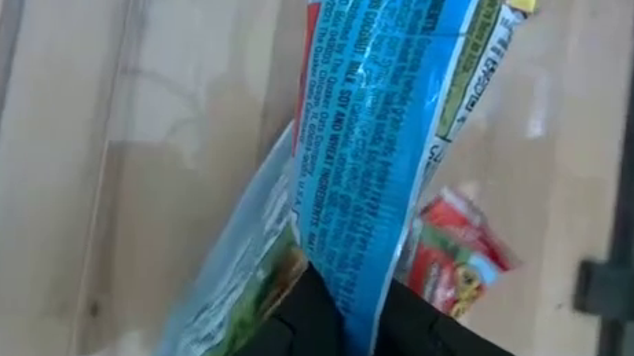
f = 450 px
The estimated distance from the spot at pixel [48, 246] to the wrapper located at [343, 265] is 9.8 cm.
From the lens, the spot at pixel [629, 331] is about 22.6 cm away.
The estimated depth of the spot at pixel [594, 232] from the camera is 22.1 cm.
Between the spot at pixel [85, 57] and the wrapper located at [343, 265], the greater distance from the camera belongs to the spot at pixel [85, 57].
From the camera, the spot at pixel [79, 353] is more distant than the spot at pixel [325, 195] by 4.9 cm.
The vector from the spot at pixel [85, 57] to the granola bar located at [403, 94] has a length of 10.7 cm.
